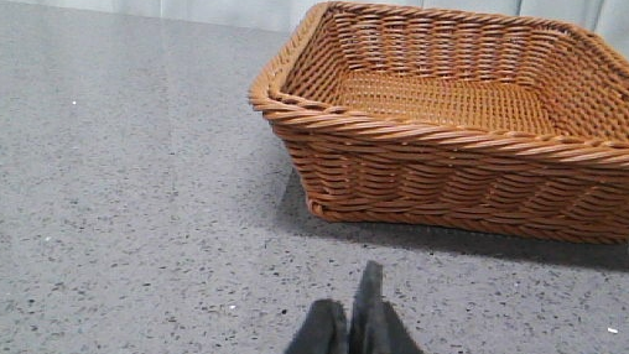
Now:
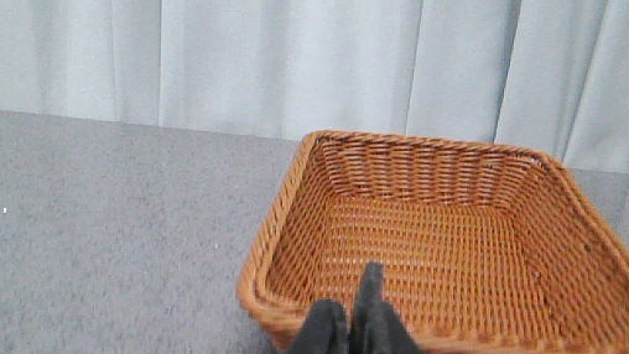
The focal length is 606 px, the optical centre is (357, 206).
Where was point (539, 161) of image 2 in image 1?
[567, 32]
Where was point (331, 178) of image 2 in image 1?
[344, 52]
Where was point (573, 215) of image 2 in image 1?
[608, 71]
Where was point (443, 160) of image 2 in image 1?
[464, 34]
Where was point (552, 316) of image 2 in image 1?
hidden
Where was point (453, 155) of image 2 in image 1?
[475, 28]
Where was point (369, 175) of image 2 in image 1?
[385, 50]
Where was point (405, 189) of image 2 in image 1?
[423, 66]
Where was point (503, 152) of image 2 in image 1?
[528, 25]
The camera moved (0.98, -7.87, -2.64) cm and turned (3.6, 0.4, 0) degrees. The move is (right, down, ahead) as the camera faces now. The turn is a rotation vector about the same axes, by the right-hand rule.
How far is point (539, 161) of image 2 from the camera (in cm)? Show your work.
In image 1: (567, 32)
Lens distortion: small
With the camera's turn undone = (567, 32) rotated by (-3.6, -0.4, 0) degrees = (559, 73)
Disparity in y = 73 − 161 = -88 px
Pixels from centre = 73 − 206 = -133 px
Depth = (focal length × move down − pixels from centre × move ahead) / disparity = (606 × (-7.87) − (-133) × (-2.64)) / (-88) = (-4769.22 − 351.12) / (-88) = -5120.34 / (-88) = 58.2 cm
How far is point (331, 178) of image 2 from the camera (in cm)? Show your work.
In image 1: (344, 52)
Lens distortion: small
With the camera's turn undone = (344, 52) rotated by (-3.6, -0.4, 0) degrees = (340, 92)
Disparity in y = 92 − 178 = -86 px
Pixels from centre = 92 − 206 = -114 px
Depth = (focal length × move down − pixels from centre × move ahead) / disparity = (606 × (-7.87) − (-114) × (-2.64)) / (-86) = (-4769.22 − 300.96) / (-86) = -5070.18 / (-86) = 59.0 cm
